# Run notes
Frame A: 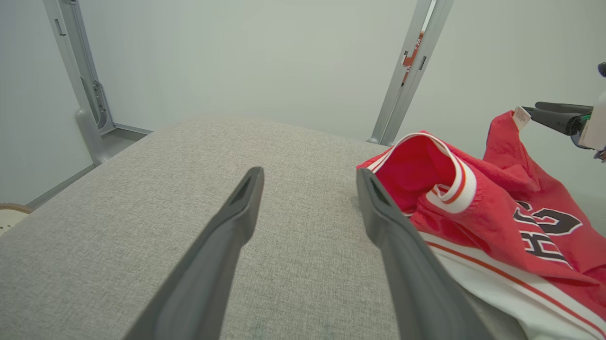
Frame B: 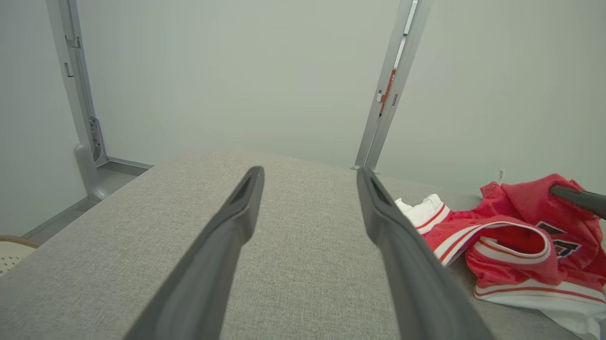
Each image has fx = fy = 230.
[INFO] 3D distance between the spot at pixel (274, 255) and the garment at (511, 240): 0.252 metres.
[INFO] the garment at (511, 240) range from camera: 0.233 metres.
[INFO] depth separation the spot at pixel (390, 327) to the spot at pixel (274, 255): 0.050 metres.
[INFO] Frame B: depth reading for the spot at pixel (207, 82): 0.753 metres.
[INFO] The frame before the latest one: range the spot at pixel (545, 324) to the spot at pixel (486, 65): 0.633 metres.
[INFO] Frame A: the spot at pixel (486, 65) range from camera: 0.577 metres.
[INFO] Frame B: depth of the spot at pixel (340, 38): 0.654 metres.
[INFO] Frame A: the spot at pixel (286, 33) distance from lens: 0.629 metres.
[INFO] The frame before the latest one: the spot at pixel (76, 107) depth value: 0.594 metres.
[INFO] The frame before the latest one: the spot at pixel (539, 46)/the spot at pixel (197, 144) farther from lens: The spot at pixel (539, 46).
